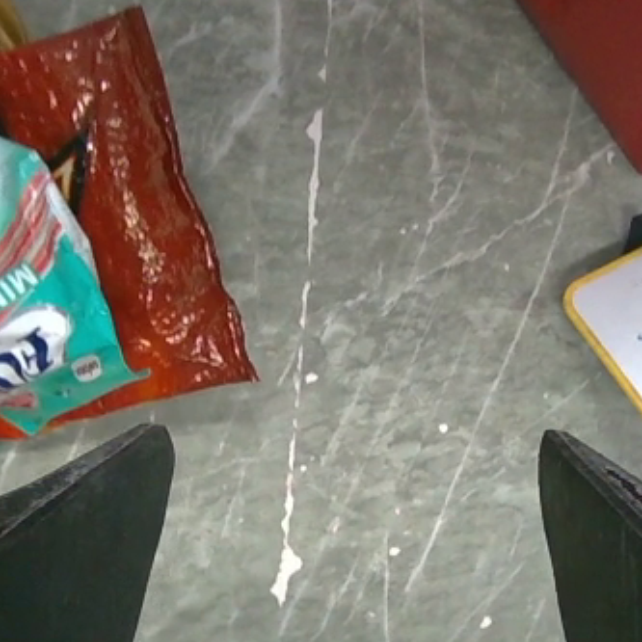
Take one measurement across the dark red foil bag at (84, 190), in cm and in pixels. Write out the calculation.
True size ~ 16.8 cm
Edge pixels: (38, 41), (151, 400)
Apparent size = sqrt((151 - 38)**2 + (400 - 41)**2) = 376 px
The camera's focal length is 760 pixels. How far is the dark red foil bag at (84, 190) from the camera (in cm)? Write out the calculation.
Distance from the camera = focal length * true size / apparent size = 760 * 16.8 / 376 = 34.0 cm
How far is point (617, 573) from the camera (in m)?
0.096
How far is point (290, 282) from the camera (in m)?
0.492
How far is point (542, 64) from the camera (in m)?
0.581
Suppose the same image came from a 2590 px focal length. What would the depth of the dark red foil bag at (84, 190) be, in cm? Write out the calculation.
Distance from the camera = focal length * true size / apparent size = 2590 * 16.8 / 376 = 115.7 cm
